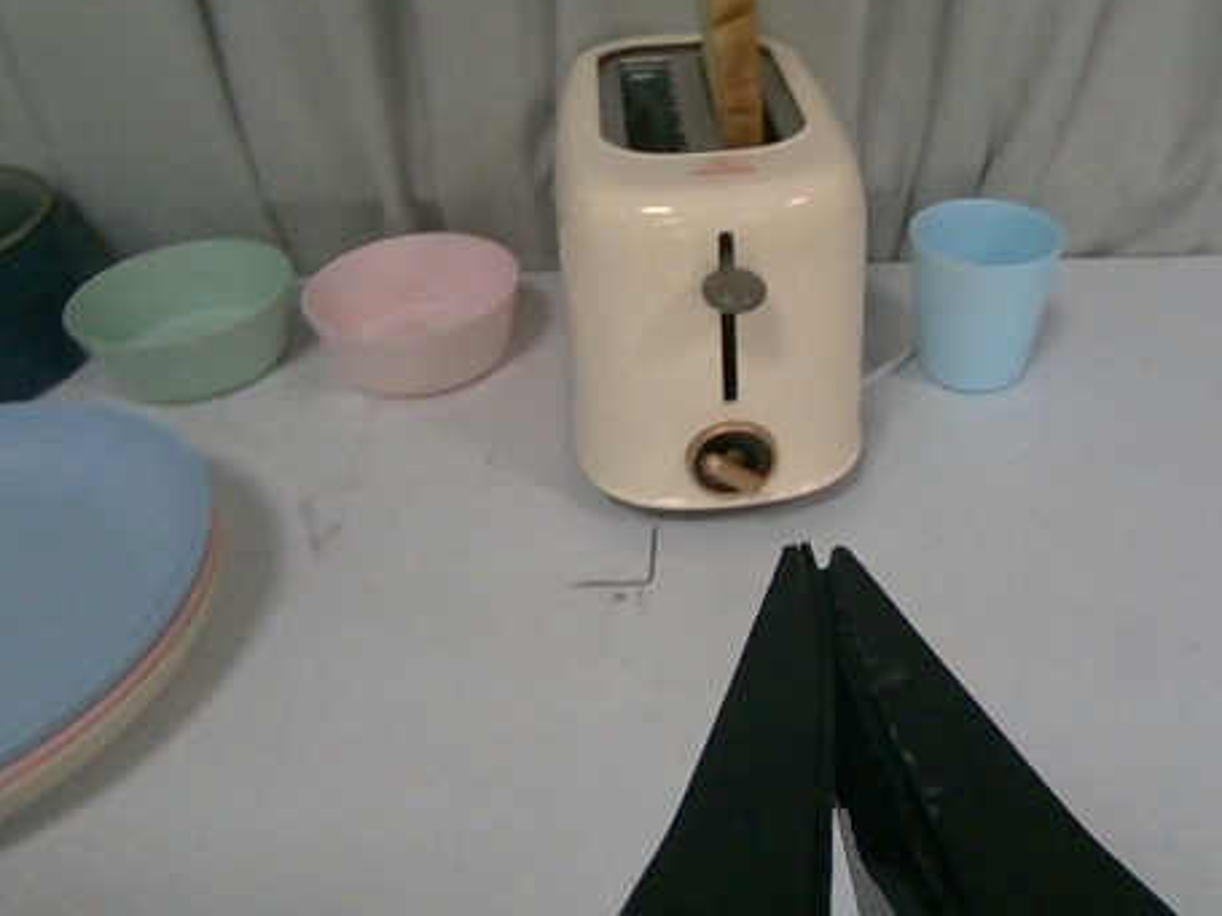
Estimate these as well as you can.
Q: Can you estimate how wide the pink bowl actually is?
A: 113 mm
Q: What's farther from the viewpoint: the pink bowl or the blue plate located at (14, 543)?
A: the pink bowl
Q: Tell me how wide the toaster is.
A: 125 mm
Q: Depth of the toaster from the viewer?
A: 415 mm
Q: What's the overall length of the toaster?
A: 187 mm
